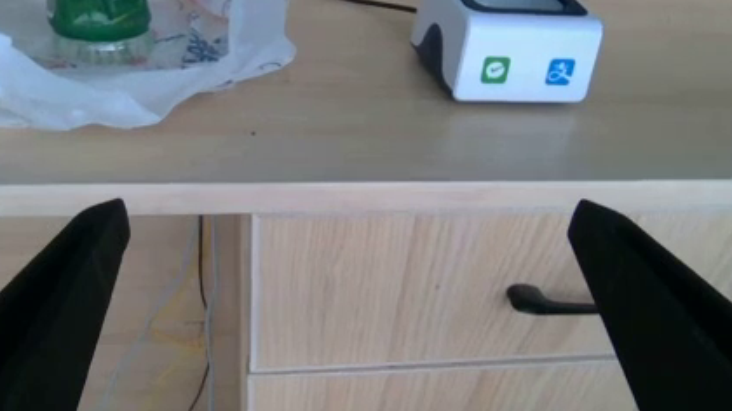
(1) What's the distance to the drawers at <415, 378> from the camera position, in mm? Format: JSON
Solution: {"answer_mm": 412}
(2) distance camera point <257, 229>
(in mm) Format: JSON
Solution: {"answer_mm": 312}
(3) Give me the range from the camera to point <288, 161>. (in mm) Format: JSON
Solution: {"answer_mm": 307}
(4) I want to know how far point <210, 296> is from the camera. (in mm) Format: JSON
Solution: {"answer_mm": 885}
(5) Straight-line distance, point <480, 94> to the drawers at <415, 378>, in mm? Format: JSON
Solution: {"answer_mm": 202}
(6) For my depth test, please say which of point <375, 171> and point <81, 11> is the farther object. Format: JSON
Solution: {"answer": "point <81, 11>"}
